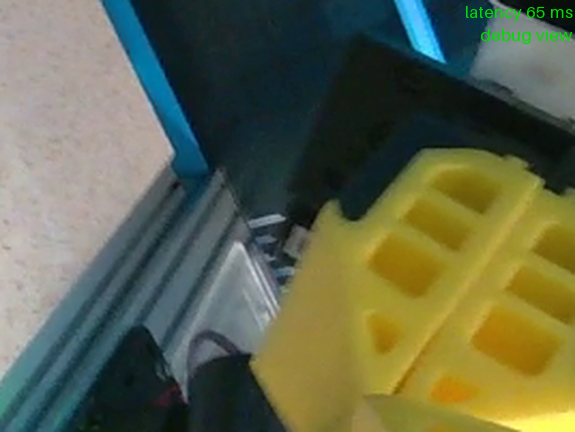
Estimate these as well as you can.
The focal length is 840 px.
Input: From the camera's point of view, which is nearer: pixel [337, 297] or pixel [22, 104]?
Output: pixel [337, 297]
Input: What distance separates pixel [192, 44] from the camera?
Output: 27.9 inches
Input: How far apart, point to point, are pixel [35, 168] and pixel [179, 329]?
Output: 7.2 inches
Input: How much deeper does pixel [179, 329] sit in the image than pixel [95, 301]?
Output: 3.5 inches
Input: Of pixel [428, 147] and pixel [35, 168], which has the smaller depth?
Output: pixel [428, 147]
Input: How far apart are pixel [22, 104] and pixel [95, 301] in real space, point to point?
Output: 5.5 inches
